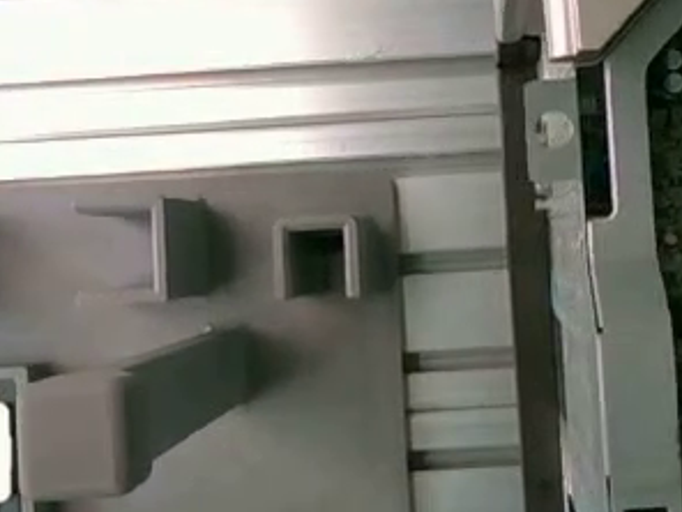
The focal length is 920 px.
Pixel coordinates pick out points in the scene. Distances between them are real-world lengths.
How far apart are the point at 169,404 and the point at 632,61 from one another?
169 millimetres

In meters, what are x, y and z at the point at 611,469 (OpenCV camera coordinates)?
(0.059, 0.047, 0.197)

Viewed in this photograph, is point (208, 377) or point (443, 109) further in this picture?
point (443, 109)

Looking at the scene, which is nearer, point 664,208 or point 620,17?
point 620,17

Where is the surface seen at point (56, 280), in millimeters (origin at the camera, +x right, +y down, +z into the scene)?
(-112, 9, 391)

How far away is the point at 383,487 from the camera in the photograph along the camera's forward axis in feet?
1.221

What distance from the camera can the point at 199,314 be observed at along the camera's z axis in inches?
15.04

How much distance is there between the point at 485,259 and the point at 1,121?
0.208 metres

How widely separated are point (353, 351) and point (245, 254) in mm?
58

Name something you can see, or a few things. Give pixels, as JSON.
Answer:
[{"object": "holder block", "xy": [220, 432]}]

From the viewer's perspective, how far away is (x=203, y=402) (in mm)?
327

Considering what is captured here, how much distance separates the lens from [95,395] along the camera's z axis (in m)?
0.241

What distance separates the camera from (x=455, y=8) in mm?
368

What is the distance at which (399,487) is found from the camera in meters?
0.371

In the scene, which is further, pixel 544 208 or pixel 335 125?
pixel 335 125

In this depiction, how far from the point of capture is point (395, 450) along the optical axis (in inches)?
14.61

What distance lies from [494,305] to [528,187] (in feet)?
0.172

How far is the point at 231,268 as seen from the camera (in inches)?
14.95
